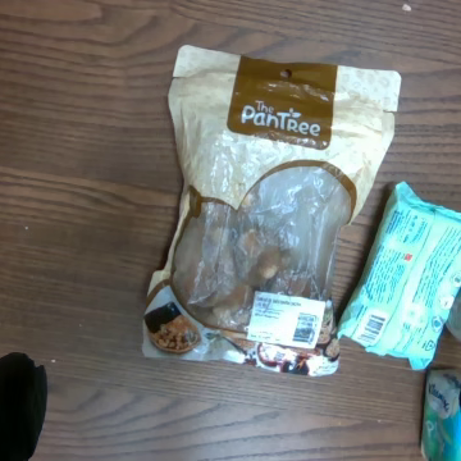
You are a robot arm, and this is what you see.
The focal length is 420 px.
Query: Report the distance the snack pouch at pixel (284, 126) lies ahead of the fingertips along the gripper's heading. Report lengths in m. Round it. Format: JSON
Result: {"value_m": 0.21}
Query: Estimate the left/right move needed to align the gripper with the snack pouch at pixel (284, 126). Report lengths in m. Round it. Format: JSON Use signs: + is left.
Result: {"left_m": -0.03}
